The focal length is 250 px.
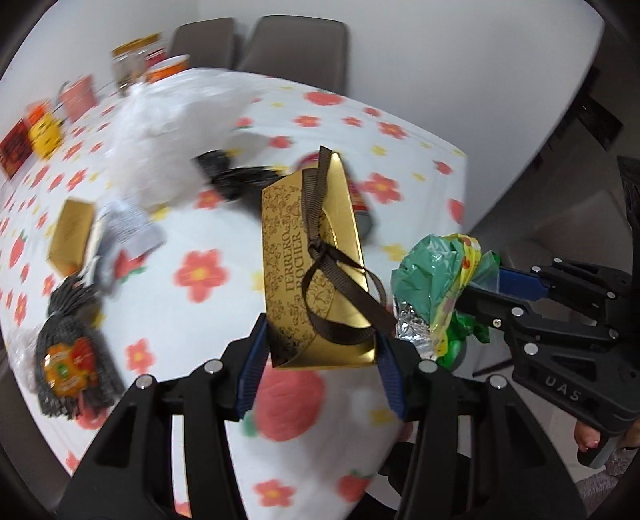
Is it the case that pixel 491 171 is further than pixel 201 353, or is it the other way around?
pixel 491 171

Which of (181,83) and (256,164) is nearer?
(181,83)

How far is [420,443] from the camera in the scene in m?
0.05

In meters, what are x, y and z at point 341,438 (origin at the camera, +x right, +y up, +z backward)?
(0.017, -0.150, -0.166)

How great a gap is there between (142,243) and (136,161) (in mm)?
87

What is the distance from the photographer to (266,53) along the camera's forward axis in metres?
0.70

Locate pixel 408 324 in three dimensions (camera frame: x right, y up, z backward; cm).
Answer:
(4.9, -3.6, -12.8)

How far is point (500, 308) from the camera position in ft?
0.34

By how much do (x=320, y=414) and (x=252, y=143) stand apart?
13.62 inches

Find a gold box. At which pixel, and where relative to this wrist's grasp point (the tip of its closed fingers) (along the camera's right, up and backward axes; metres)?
(312, 256), offset (-0.003, 0.036, 0.033)

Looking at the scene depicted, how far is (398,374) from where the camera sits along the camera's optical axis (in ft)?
0.24

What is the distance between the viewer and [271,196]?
122 mm

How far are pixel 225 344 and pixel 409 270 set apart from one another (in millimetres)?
161

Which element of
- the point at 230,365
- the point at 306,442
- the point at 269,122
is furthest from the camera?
the point at 269,122

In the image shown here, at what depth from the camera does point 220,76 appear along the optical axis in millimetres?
201

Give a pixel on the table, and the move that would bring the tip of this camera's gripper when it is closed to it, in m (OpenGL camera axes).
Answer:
(400, 132), offset (0.143, 0.265, -0.257)

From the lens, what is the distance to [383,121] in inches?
15.65

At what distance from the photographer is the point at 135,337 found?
17.9 cm

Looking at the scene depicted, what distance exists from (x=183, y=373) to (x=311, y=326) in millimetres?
158
